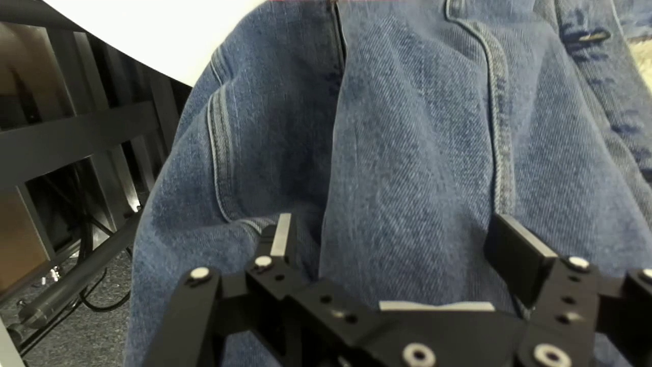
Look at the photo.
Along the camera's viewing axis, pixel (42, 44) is 71.6 cm out.
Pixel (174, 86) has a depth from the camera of 103.3 cm.
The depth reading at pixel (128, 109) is 86.1 cm.
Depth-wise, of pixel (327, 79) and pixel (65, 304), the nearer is pixel (327, 79).
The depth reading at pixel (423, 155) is 15.7 cm.
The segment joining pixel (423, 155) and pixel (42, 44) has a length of 87.5 cm.
